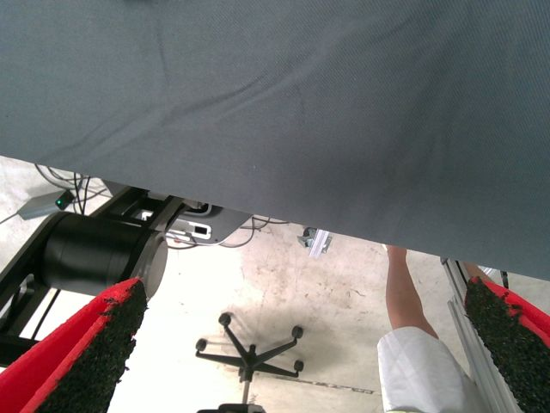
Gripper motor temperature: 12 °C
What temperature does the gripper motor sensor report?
12 °C
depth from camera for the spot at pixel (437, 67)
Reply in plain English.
Somewhere near 6.6 inches.
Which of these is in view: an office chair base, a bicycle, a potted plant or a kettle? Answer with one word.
Chair
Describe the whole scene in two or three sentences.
A dark grey cloth surface fills the top of the view, and red fingers with rough black pads reach in from both lower corners. Beyond the cloth is a pale, marked floor with a black wheeled chair base and some cables. Black cylindrical equipment is on the left, and the bare leg of a person in white shorts is on the right.
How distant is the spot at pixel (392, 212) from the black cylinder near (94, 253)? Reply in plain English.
It comes to 17.0 inches.
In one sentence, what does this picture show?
A camera between two red and black gripper fingers looks at a dark grey cloth surface, with a pale floor, a wheeled chair base, black equipment and a person's leg beyond it.
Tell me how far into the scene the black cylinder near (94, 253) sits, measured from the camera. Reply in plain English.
That's 18.8 inches.
